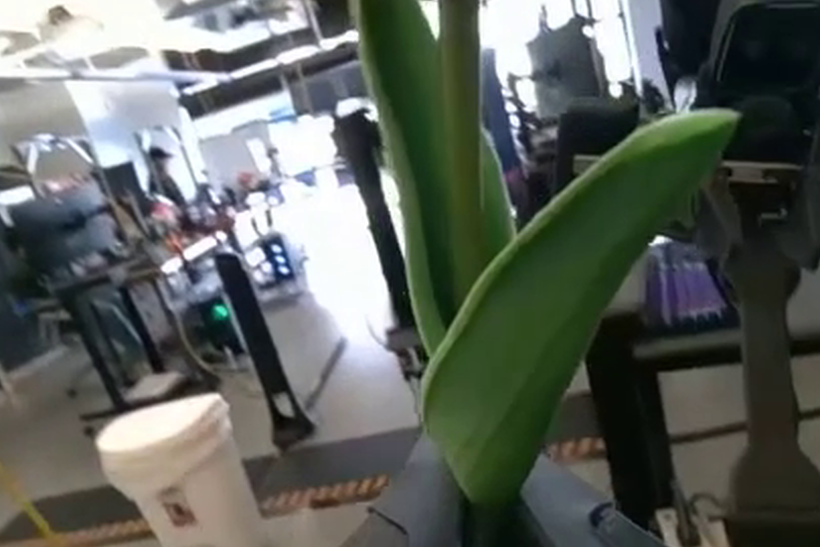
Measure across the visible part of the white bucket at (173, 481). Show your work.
Real size ≈ 39.5 cm
Opposite edges: (135, 505), (246, 472)
Size in pixels = √((246 - 135)² + (505 - 472)²) = 116 px
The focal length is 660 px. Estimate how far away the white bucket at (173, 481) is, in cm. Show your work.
Depth = focal length · real size / size in pixels = 660 · 39.5 / 116 = 224.7 cm
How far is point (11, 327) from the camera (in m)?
5.035
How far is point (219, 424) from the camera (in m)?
2.293
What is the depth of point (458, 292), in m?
0.093
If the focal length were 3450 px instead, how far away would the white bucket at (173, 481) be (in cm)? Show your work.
Depth = focal length · real size / size in pixels = 3450 · 39.5 / 116 = 1174.8 cm
